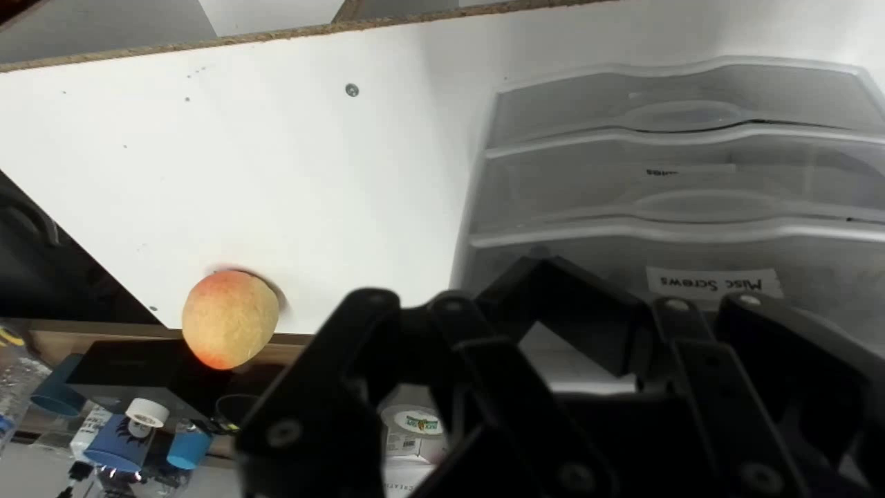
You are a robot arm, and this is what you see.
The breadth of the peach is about 8 centimeters.
